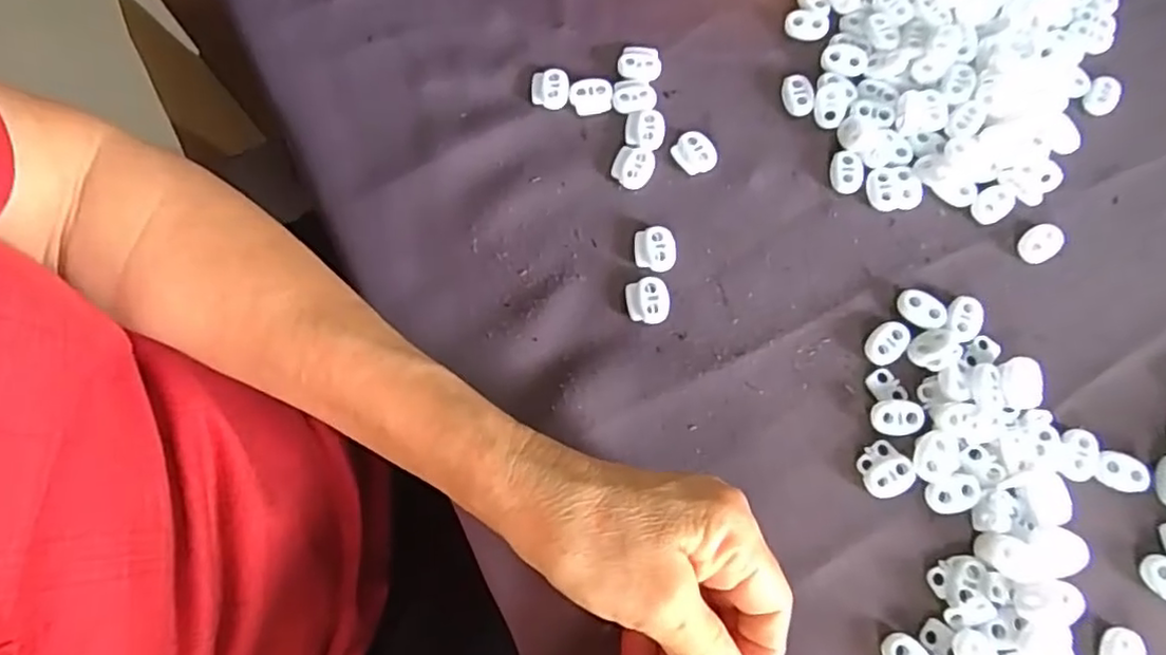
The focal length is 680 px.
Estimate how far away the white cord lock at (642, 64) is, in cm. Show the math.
Opposite edges: (616, 64), (662, 64)
Actual size ≈ 2.4 cm
Size in the image = 662 - 616 = 46 px
Distance = focal length · actual size / size in the image = 680 · 2.4 / 46 = 35.5 cm
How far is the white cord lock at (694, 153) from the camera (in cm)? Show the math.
Opposite edges: (678, 137), (711, 170)
Actual size ≈ 2.3 cm
Size in the image = √((711 - 678)² + (170 - 137)²) = 47 px
Distance = focal length · actual size / size in the image = 680 · 2.3 / 47 = 33.3 cm
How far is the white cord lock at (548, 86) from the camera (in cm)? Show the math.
Opposite edges: (553, 68), (553, 110)
Actual size ≈ 2.2 cm
Size in the image = 110 - 68 = 42 px
Distance = focal length · actual size / size in the image = 680 · 2.2 / 42 = 35.6 cm
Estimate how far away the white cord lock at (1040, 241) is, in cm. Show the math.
Opposite edges: (1016, 244), (1064, 243)
Actual size ≈ 2.3 cm
Size in the image = √((1064 - 1016)² + (244 - 243)²) = 48 px
Distance = focal length · actual size / size in the image = 680 · 2.3 / 48 = 32.6 cm
